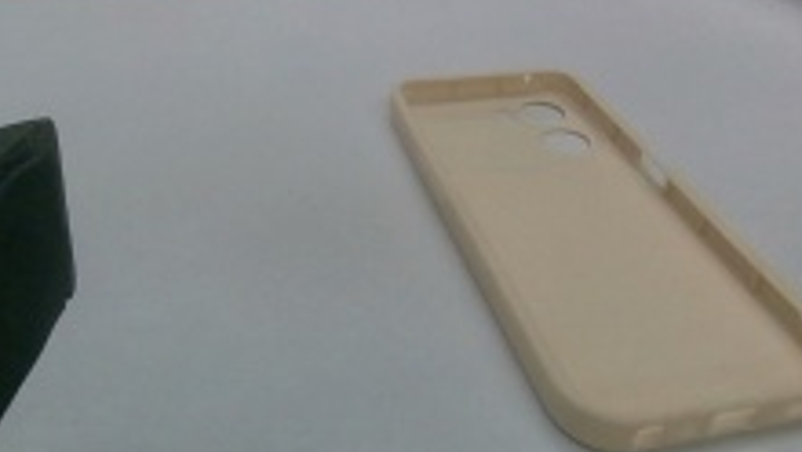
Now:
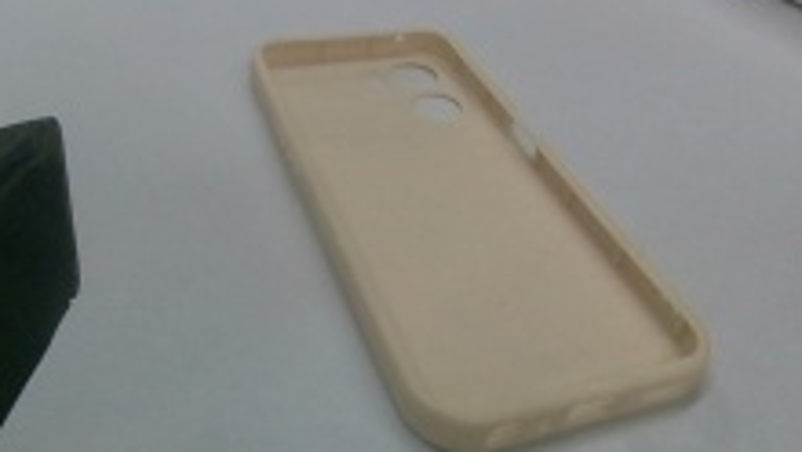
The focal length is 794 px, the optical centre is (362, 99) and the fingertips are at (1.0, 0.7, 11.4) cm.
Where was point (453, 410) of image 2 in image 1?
[600, 409]
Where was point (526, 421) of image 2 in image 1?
[672, 424]
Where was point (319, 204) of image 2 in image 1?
[461, 226]
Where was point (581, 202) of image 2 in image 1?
[714, 228]
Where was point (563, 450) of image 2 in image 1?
out of view
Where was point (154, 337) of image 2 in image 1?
[307, 344]
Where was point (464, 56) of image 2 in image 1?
[591, 93]
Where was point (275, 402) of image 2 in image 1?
[427, 401]
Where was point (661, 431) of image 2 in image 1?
out of view
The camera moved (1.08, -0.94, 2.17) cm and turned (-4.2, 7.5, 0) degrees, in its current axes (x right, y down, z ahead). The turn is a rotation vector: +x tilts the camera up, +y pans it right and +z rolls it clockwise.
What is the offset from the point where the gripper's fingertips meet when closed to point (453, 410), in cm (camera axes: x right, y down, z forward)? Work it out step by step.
In image 1: (600, 409)
Lens distortion: small
Corrected for the turn = (600, 409) rotated by (4.2, -7.5, 0) degrees = (486, 336)
Parallax in y = 336 - 410 = -74 px
Pixels from centre = 336 - 99 = 237 px
Depth = (focal length · move down - pixels from centre · move ahead) / parallax = (794 · (-0.94) - 237 · 2.17) / (-74) = (-746.36 - 514.29) / (-74) = -1260.65 / (-74) = 17.0 cm
Right of the camera = (x - centre x) · depth / focal length = (453 - 362) · 17.0 / 794 = 1.9 cm
Down from the camera = (y - centre y) · depth / focal length = (410 - 99) · 17.0 / 794 = 6.7 cm
From the fingertips = (right, down, depth) - fingertips = (1.9, 6.7, 17.0) - (1.0, 0.7, 11.4) = (0.9, 6.0, 5.6) cm
Is that point where the fingertips would close? no
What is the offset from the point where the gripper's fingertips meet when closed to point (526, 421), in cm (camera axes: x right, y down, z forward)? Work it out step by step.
In image 1: (672, 424)
Lens distortion: small
Corrected for the turn = (672, 424) rotated by (4.2, -7.5, 0) degrees = (551, 346)
Parallax in y = 346 - 421 = -75 px
Pixels from centre = 346 - 99 = 247 px
Depth = (focal length · move down - pixels from centre · move ahead) / parallax = (794 · (-0.94) - 247 · 2.17) / (-75) = (-746.36 - 535.99) / (-75) = -1282.35 / (-75) = 17.1 cm
Right of the camera = (x - centre x) · depth / focal length = (526 - 362) · 17.1 / 794 = 3.5 cm
Down from the camera = (y - centre y) · depth / focal length = (421 - 99) · 17.1 / 794 = 6.9 cm
From the fingertips = (right, down, depth) - fingertips = (3.5, 6.9, 17.1) - (1.0, 0.7, 11.4) = (2.5, 6.2, 5.7) cm
Is that point where the fingertips would close? no
